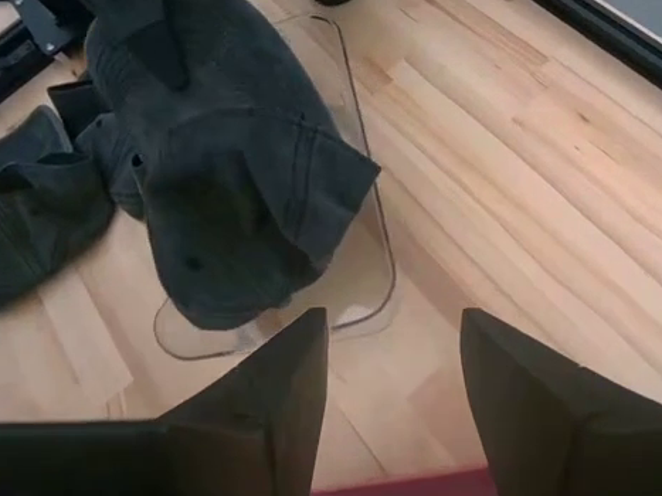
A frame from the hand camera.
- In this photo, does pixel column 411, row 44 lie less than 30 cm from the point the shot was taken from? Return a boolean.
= false
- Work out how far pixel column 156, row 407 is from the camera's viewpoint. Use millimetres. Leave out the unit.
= 415
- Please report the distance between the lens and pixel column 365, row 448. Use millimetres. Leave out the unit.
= 360
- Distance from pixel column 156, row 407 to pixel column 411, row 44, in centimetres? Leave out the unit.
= 43
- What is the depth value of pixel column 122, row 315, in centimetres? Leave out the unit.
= 45
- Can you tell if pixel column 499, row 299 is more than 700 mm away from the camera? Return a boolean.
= false
